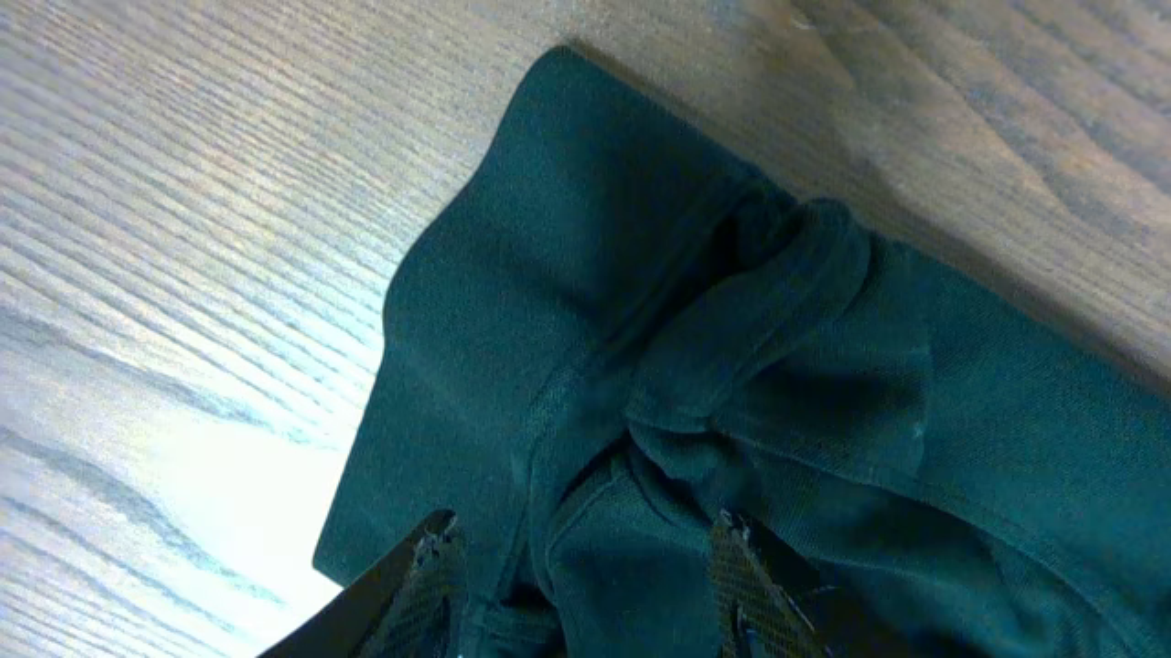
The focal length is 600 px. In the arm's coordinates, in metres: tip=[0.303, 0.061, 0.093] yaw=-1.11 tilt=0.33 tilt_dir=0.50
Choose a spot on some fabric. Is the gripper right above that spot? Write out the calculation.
Fabric: at (681, 353)
Spot straight below the gripper: (589, 401)
Gap right in the picture ≈ 0.027 m
Gap up in the picture ≈ 0.017 m
Picture right, in the arm's axes = (cos(yaw), sin(yaw)) = (cos(-1.11), sin(-1.11)) = (0.445, -0.896)
Picture up, in the arm's axes = (-sin(yaw), cos(yaw)) = (0.896, 0.445)
Move = gap right × picture right + gap up × picture up = 0.027 × (0.445, -0.896) + 0.017 × (0.896, 0.445) = (0.027, -0.017) m
New position = tip + move = (0.303, 0.061) + (0.027, -0.017) = (0.330, 0.044) m
Distance to move = √(0.027² + (-0.017)²) = 0.032 m
Lined up (within 0.02 m)? 0.032 ≥ 0.02, so no
